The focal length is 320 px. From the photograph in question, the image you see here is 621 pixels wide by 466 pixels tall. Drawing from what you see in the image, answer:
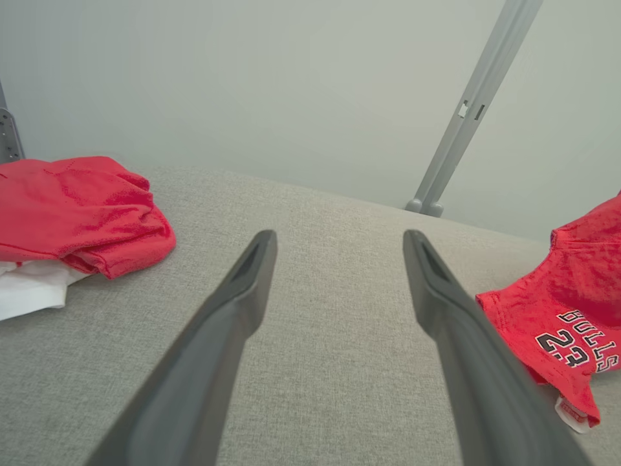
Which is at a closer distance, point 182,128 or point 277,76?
point 277,76

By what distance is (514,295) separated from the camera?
0.962ft

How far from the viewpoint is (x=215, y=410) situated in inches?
2.58

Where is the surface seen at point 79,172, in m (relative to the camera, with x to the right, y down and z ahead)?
(-0.196, -0.052, 0.274)

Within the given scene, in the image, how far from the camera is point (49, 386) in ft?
0.66

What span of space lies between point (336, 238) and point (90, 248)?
233 mm

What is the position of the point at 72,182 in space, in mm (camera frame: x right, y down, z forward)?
(-197, -42, 267)

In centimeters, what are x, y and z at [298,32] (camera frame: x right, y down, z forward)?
(-2.2, -39.5, 59.9)

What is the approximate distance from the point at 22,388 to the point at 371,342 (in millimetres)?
239

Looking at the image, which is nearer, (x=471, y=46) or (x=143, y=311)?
(x=143, y=311)

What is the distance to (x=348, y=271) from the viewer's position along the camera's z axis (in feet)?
1.07

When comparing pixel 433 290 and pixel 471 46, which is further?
pixel 471 46

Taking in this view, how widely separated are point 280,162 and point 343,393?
0.62 m

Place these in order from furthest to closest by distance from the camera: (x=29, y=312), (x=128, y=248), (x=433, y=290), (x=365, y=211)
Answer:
(x=365, y=211) → (x=128, y=248) → (x=29, y=312) → (x=433, y=290)

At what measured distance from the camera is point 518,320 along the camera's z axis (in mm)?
280

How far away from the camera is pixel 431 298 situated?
74mm

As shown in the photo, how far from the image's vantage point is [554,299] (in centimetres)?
28.4

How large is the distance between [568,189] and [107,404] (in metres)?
1.02

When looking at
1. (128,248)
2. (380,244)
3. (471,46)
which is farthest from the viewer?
(471,46)

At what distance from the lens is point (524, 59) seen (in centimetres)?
60.4

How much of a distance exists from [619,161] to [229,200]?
0.95 meters

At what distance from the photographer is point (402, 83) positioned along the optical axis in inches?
25.39
